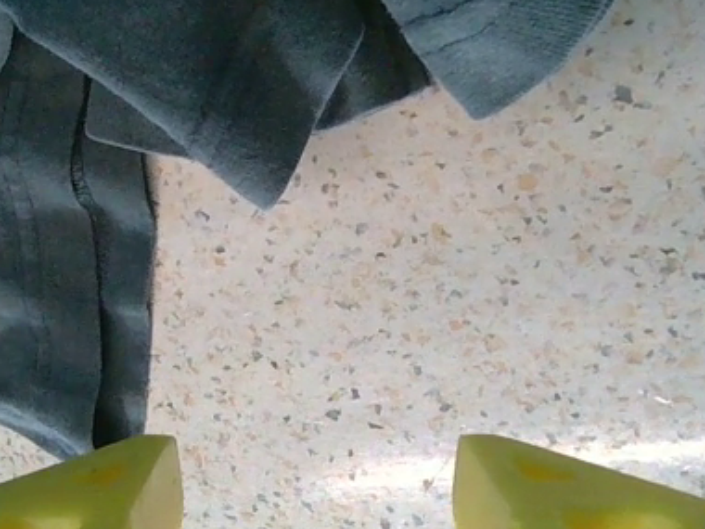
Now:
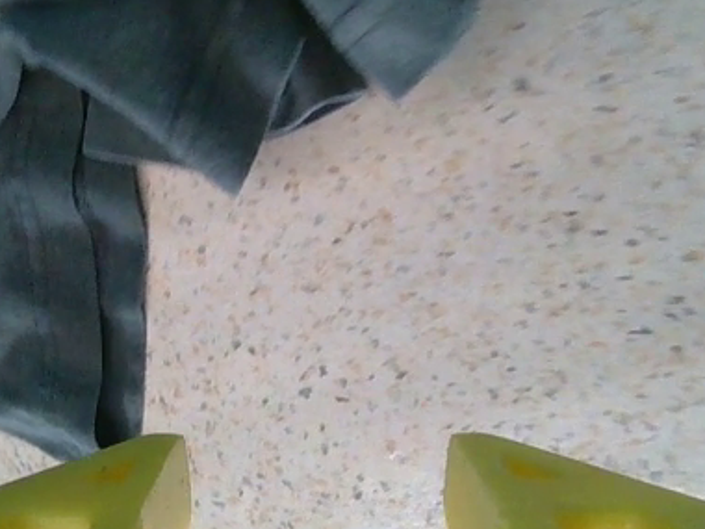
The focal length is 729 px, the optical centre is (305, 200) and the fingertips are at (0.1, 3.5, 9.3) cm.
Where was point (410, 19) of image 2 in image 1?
[520, 31]
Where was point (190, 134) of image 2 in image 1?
[218, 141]
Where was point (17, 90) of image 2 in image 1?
[7, 56]
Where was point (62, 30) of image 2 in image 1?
[61, 0]
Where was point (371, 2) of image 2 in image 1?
[474, 10]
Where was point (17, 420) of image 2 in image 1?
[7, 414]
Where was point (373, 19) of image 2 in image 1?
[472, 29]
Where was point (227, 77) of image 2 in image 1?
[266, 71]
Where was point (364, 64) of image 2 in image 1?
[445, 73]
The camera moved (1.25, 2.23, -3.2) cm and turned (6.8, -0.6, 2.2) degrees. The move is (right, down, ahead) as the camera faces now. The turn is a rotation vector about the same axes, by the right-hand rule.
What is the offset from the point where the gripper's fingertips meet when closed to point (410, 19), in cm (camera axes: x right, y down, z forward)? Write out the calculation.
In image 1: (520, 31)
Lens distortion: small
With the camera's turn undone = (520, 31) rotated by (-6.8, 0.6, -2.2) degrees = (519, 112)
Disparity in x = 519 - 410 = 109 px
Pixels from centre = 519 - 305 = 214 px
Depth = (focal length * move right - pixels from centre * move ahead) / disparity = (729 * 1.25 - 214 * (-3.2)) / 109 = (911.25 - (-684.8)) / 109 = 1596.05 / 109 = 14.6 cm
Right of the camera = (x - centre x) * depth / focal length = (410 - 305) * 14.6 / 729 = 2.1 cm
Down from the camera = (y - centre y) * depth / focal length = (19 - 200) * 14.6 / 729 = -3.6 cm
Offset = (right, down, depth) - fingertips = (2.1, -3.6, 14.6) - (0.1, 3.5, 9.3) = (2.0, -7.1, 5.3) cm
If I closed now, would that point be between the fingertips? no
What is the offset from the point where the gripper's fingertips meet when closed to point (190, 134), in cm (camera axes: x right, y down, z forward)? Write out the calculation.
In image 1: (218, 141)
Lens distortion: small
With the camera's turn undone = (218, 141) rotated by (-6.8, 0.6, -2.2) degrees = (225, 231)
Disparity in y = 231 - 134 = 97 px
Pixels from centre = 231 - 200 = 31 px
Depth = (focal length * move down - pixels from centre * move ahead) / disparity = (729 * 2.23 - 31 * (-3.2)) / 97 = (1625.67 - (-99.2)) / 97 = 1724.87 / 97 = 17.8 cm
Right of the camera = (x - centre x) * depth / focal length = (190 - 305) * 17.8 / 729 = -2.8 cm
Down from the camera = (y - centre y) * depth / focal length = (134 - 200) * 17.8 / 729 = -1.6 cm
Offset = (right, down, depth) - fingertips = (-2.8, -1.6, 17.8) - (0.1, 3.5, 9.3) = (-2.9, -5.1, 8.5) cm
If I closed now, would that point be between the fingertips? no
